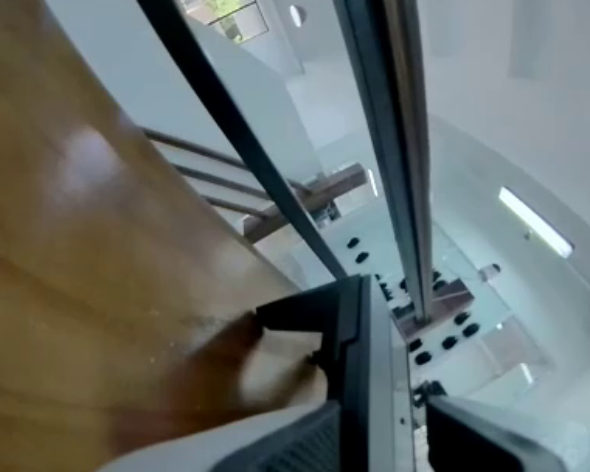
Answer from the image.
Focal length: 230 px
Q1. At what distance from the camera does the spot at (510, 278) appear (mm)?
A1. 2421 mm

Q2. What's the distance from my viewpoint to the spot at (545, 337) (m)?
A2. 1.738 m

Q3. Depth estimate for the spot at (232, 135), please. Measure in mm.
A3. 279 mm

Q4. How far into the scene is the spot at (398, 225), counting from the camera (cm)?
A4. 50.6 cm

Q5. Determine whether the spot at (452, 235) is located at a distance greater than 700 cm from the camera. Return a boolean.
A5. false

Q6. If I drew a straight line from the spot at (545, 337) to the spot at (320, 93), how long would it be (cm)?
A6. 538.4 cm

